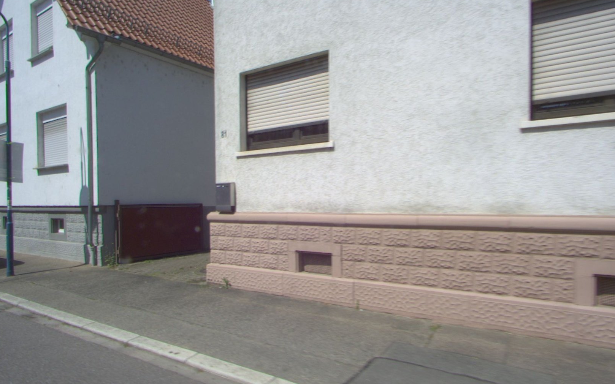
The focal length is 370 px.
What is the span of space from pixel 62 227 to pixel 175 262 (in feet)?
12.4

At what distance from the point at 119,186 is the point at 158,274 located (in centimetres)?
266

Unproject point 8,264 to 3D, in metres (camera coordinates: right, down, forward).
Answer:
(-7.35, 1.71, 9.24)

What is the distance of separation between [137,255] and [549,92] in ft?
29.4

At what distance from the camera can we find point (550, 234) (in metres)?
3.85

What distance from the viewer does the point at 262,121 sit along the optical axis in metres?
6.28

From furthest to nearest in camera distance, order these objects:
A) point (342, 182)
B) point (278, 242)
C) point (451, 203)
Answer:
point (278, 242)
point (342, 182)
point (451, 203)

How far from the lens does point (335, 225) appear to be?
527cm

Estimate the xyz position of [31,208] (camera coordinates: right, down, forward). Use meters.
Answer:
(-7.89, 0.45, 10.78)

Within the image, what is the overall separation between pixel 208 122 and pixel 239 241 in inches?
236

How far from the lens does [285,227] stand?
18.8 feet

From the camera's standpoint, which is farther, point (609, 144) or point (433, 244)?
point (433, 244)

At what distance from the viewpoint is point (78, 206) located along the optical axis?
30.6 feet

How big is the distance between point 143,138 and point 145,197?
4.72ft

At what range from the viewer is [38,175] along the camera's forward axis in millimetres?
10486

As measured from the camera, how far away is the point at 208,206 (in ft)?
36.8

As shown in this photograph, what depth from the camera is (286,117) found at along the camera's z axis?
600 cm

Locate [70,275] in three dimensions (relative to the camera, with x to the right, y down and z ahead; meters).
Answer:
(-4.87, 1.65, 7.67)

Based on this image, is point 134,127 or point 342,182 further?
point 134,127

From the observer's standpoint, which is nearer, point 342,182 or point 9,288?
point 342,182

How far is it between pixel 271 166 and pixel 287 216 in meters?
0.85

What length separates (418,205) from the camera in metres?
4.68

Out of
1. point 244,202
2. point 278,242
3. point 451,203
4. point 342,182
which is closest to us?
point 451,203
